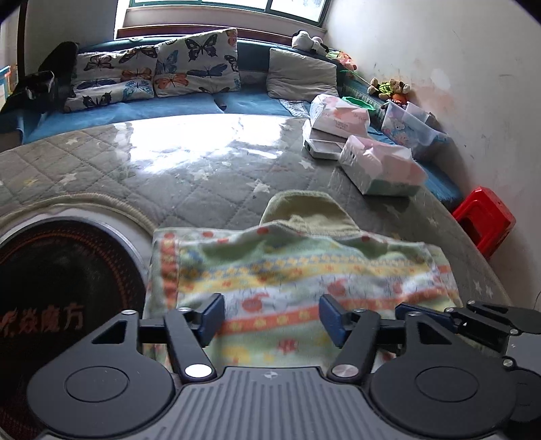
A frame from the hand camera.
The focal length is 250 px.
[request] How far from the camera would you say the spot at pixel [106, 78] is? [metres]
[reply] 1.067 metres
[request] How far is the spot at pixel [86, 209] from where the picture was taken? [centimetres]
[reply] 21.3 centimetres
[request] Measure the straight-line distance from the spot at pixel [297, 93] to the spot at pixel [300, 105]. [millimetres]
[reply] 153 millimetres
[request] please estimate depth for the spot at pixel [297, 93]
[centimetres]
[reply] 159.0 centimetres
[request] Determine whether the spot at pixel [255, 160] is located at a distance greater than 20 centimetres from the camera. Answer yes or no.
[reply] yes
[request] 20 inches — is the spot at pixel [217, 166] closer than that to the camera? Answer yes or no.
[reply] yes
